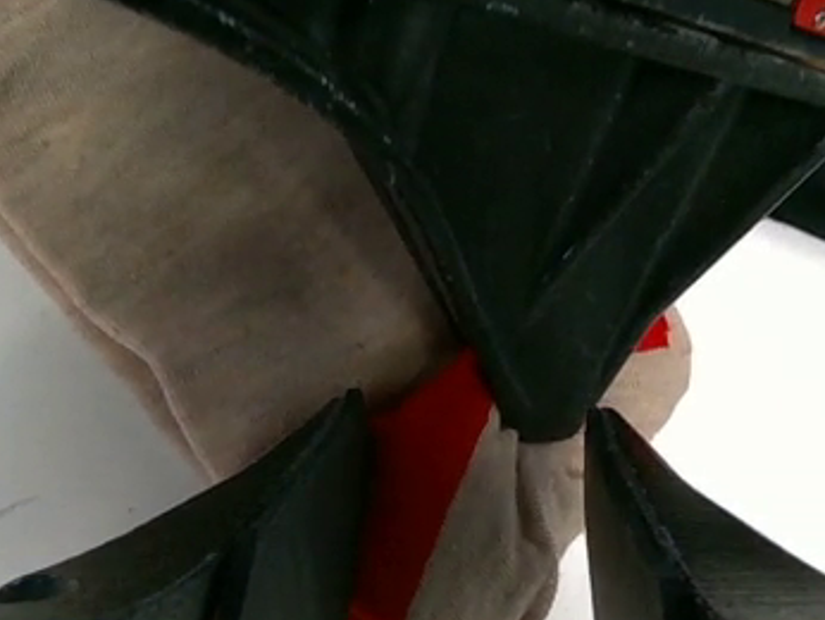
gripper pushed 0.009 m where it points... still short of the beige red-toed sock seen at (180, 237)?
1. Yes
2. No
1
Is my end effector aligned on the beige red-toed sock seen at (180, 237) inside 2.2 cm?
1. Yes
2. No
2
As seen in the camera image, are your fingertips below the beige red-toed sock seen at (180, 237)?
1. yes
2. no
1
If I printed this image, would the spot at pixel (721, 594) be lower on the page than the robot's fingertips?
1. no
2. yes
2
